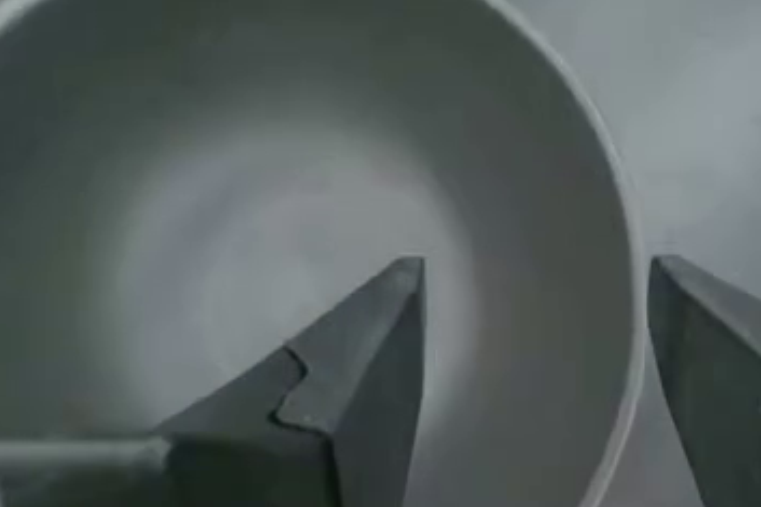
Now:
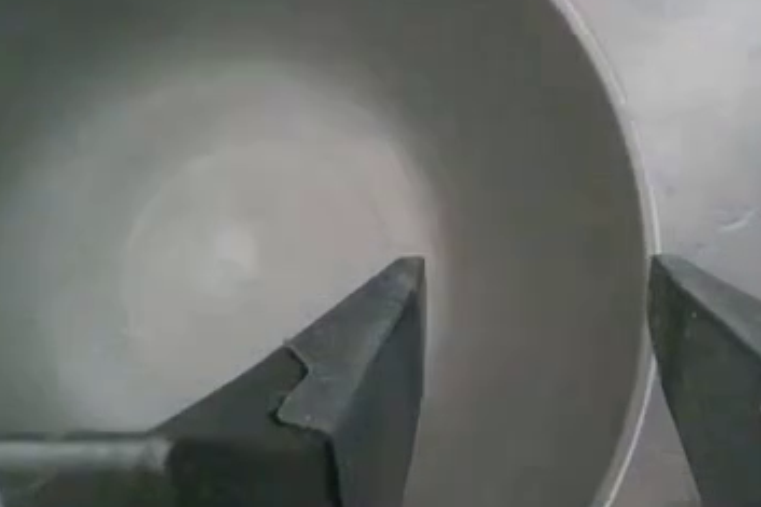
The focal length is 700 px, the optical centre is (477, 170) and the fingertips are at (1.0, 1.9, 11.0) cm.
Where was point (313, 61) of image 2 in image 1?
[361, 113]
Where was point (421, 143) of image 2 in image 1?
[451, 188]
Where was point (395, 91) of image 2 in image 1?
[424, 142]
